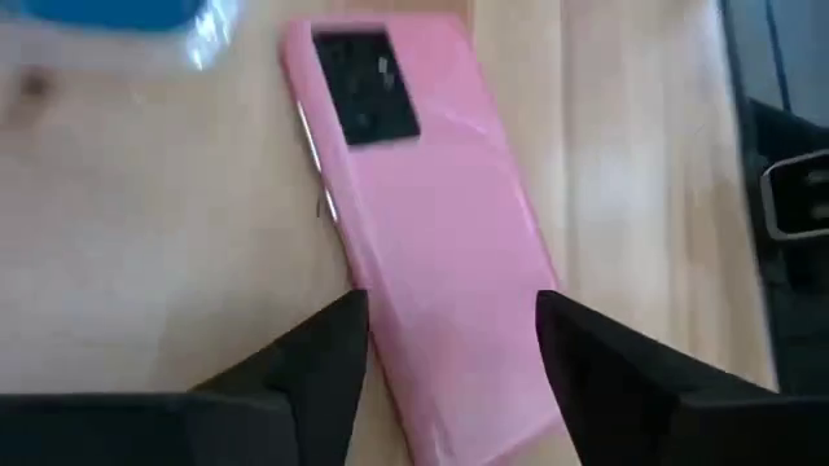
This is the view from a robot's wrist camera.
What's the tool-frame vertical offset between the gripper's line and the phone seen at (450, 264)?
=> up by 0.004 metres
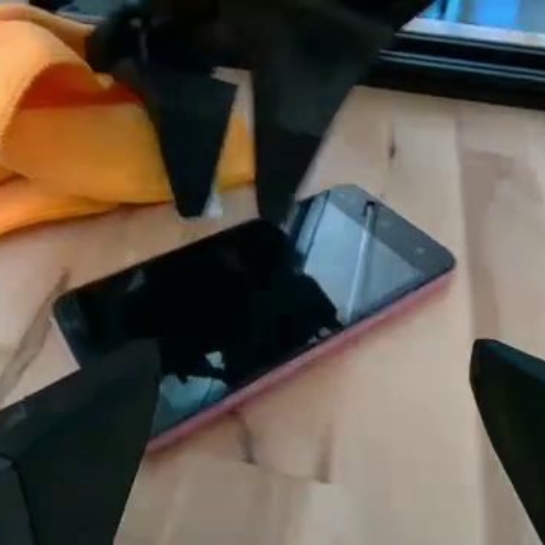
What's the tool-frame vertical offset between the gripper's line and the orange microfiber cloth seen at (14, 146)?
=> up by 0.039 metres
